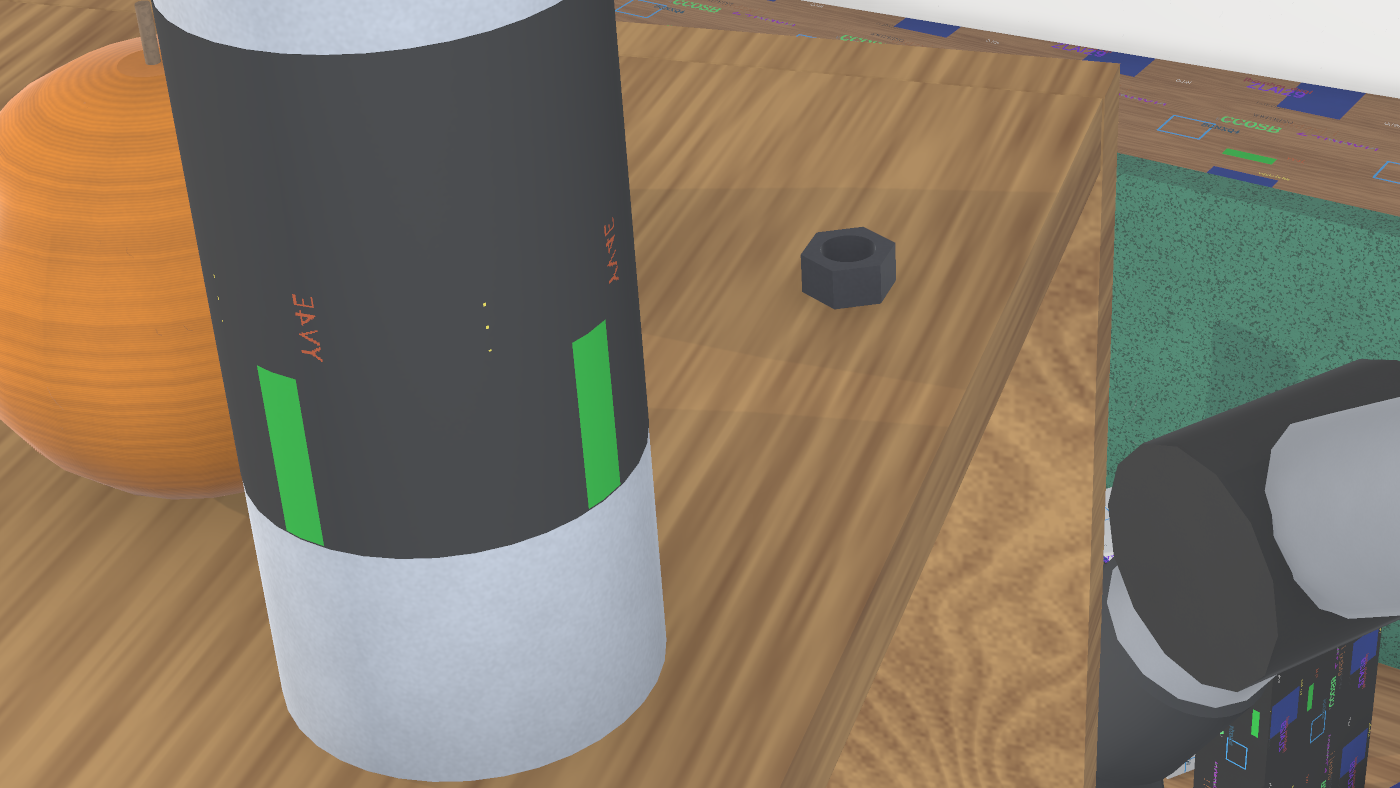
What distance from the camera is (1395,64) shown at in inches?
145.92

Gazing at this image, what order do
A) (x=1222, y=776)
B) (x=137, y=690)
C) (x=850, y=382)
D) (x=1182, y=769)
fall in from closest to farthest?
(x=137, y=690) < (x=850, y=382) < (x=1222, y=776) < (x=1182, y=769)

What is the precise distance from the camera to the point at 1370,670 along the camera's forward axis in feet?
3.712

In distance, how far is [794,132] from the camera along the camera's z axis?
1.751 ft

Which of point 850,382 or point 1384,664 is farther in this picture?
point 1384,664

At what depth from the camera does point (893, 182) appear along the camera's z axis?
1.676 ft

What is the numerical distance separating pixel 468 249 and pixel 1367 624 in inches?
21.10

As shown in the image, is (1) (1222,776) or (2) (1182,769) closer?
(1) (1222,776)

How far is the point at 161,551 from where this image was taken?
0.412 m

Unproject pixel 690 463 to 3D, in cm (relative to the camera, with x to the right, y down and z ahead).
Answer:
(-0.2, 1.2, 42.5)

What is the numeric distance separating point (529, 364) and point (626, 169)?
0.105ft

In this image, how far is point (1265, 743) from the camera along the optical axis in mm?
1085

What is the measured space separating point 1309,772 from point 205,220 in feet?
2.933

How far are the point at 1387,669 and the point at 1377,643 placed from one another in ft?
0.561

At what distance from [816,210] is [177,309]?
164 mm

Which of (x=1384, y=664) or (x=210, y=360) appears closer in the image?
(x=210, y=360)

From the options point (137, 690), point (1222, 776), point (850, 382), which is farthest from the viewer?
point (1222, 776)

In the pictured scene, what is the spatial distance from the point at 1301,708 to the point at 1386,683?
20.3cm

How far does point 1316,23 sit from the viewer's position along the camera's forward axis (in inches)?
147.16

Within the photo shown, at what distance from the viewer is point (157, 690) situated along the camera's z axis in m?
0.380

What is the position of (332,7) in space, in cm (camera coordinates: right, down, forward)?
(-4.4, -4.6, 29.4)

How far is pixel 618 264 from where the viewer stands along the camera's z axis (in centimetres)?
33.5

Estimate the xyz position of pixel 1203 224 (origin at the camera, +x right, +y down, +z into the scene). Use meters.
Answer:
(0.252, -0.085, 1.226)
